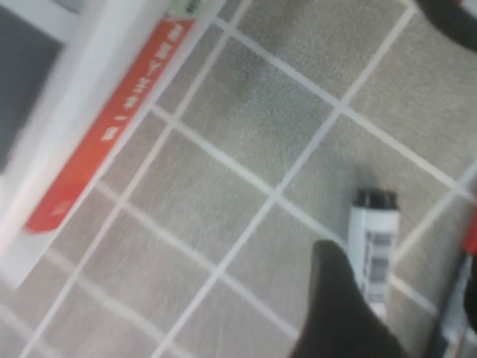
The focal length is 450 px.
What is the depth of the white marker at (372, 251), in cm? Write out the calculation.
Real span ≈ 1.5 cm
Edge pixels: (347, 248), (390, 254)
Span in pixels = √((390 − 347)² + (254 − 248)²) = 43 px
Depth = focal length × real span ÷ span in pixels = 450 × 1.5 ÷ 43 = 15.7 cm
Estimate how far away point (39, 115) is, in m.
0.150
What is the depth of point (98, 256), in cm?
19.2
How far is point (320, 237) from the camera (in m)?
0.170
